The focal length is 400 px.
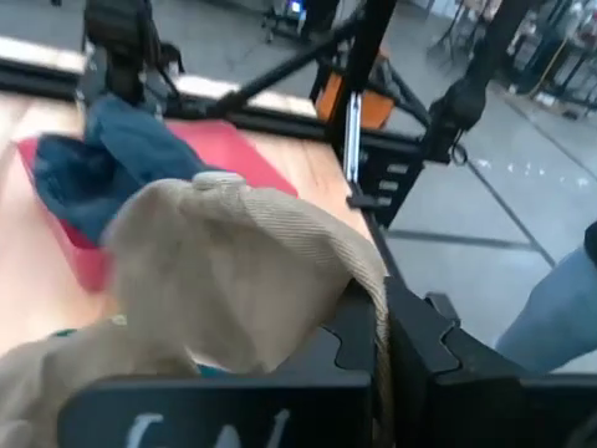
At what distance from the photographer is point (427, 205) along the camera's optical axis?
7.878ft

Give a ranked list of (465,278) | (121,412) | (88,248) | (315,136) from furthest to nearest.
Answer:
(465,278)
(315,136)
(88,248)
(121,412)

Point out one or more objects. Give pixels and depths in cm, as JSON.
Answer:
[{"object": "tan hat", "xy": [246, 259], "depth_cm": 14.4}]

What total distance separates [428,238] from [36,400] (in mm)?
2093

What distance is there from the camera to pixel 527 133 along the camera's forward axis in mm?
4086

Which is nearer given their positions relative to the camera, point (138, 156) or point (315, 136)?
point (138, 156)

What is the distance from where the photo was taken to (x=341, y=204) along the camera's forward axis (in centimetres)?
63.9

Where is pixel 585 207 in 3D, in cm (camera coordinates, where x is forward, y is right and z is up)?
(305.7, 234.6, 13.9)

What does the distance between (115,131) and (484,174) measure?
3.056 metres

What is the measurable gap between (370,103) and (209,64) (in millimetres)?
1390

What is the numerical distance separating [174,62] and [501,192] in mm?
2680

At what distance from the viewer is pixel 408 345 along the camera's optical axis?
6.9cm

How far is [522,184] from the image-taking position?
3.036 meters

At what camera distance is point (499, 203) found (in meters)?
2.687

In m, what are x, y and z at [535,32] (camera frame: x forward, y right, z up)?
(4.757, 2.971, 2.402)

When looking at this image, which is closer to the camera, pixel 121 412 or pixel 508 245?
pixel 121 412

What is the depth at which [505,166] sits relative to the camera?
3.228 metres

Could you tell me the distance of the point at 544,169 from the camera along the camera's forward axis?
3.427 meters
